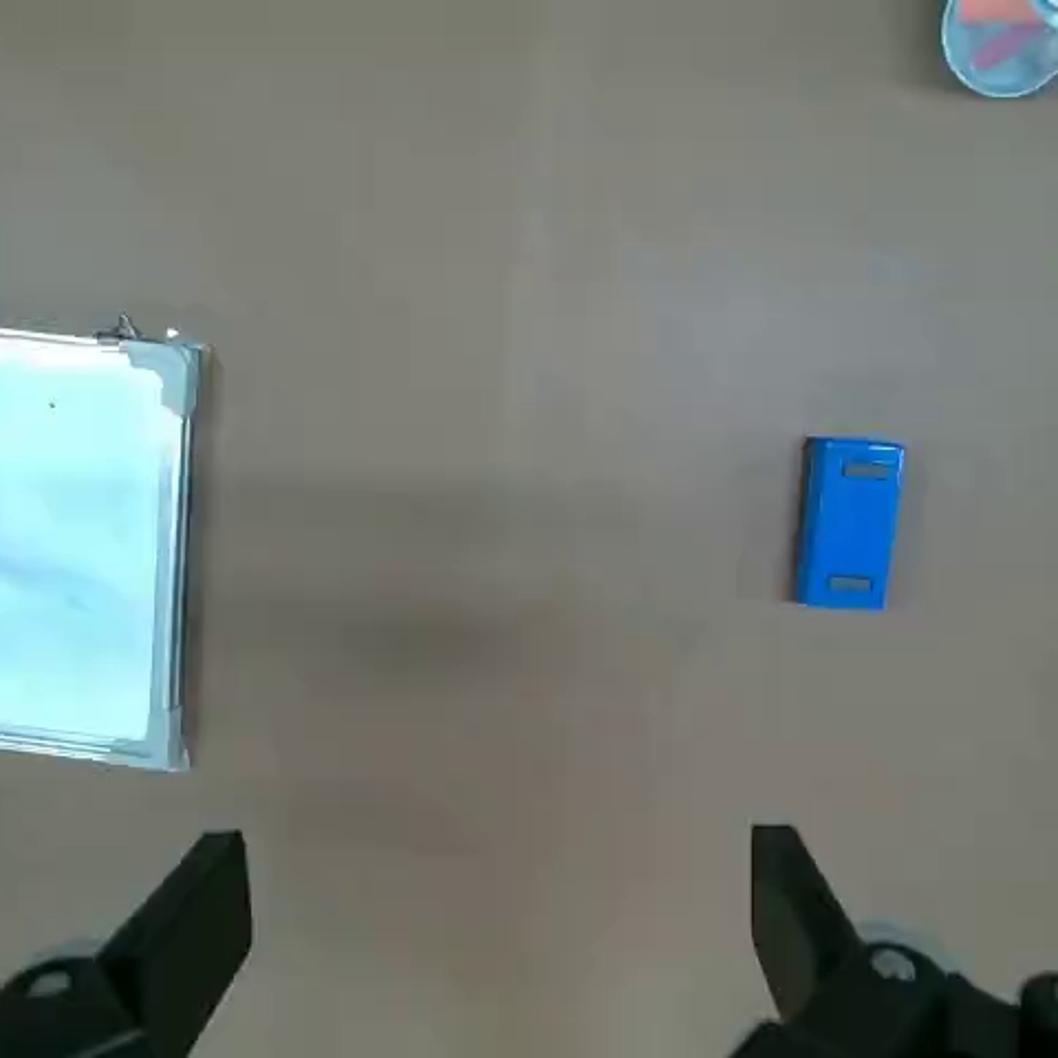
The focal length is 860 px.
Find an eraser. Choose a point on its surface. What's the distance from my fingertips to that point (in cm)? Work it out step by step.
Where the fingertips would meet: pixel (507, 831), depth ≈ 15.6 cm
Eraser: pixel (854, 523), depth ≈ 53.8 cm
Ahead = object depth - fingertip depth = 53.8 - 15.6 = 38.2 cm
Right of the fingertips ≈ 19.8 cm
Down from the fingertips ≈ -6.0 cm
Total distance = sqrt(ahead^2 + right^2 + down^2) = sqrt(38.2^2 + 19.8^2 + (-6.0)^2) = 43.4 cm
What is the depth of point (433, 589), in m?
0.59
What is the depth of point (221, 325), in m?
0.57
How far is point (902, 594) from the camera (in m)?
0.58
